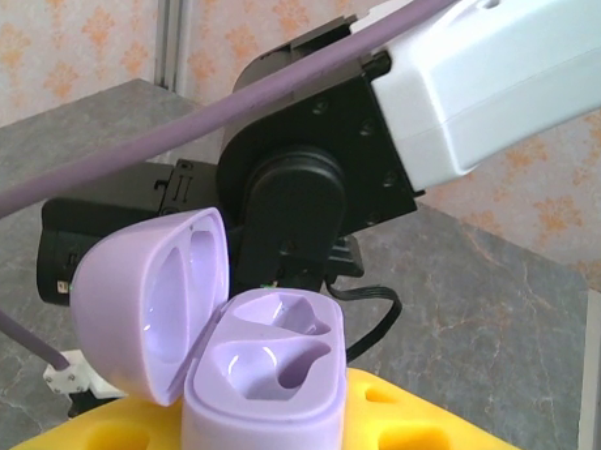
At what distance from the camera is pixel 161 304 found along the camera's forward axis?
2.75 inches

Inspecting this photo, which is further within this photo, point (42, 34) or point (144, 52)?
point (144, 52)

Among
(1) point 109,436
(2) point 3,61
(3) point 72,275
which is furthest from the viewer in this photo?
(2) point 3,61

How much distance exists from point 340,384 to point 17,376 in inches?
14.97

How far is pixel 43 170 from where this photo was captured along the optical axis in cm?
56.9

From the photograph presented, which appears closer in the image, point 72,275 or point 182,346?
point 182,346

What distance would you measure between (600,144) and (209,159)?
46.5cm

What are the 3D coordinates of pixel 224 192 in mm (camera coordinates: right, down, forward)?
(-27, -12, 182)

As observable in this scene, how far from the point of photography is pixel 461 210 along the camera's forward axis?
728 millimetres

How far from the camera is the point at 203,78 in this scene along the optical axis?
83.7 centimetres

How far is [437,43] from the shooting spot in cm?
16.2

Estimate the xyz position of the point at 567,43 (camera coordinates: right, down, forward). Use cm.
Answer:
(8.2, -5.6, 16.4)

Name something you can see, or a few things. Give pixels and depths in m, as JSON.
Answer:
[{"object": "charging case", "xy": [265, 420], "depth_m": 0.057}]

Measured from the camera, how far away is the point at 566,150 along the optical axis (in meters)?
0.63

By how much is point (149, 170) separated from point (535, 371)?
423mm

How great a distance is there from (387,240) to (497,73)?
0.45 metres

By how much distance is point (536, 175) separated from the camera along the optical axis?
66.2 centimetres

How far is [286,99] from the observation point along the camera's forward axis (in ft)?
0.55
